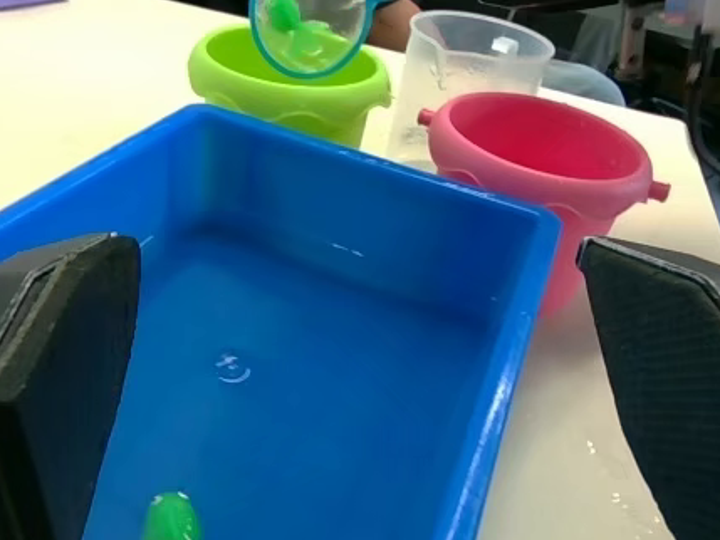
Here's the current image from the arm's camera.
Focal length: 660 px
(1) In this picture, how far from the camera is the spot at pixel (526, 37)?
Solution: about 41.4 cm
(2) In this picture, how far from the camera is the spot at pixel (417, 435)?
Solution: about 27.3 cm
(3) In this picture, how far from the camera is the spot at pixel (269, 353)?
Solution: about 30.0 cm
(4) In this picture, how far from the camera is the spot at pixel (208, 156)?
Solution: about 34.0 cm
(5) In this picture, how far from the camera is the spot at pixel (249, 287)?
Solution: about 33.8 cm
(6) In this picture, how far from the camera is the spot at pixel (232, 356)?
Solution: about 29.4 cm
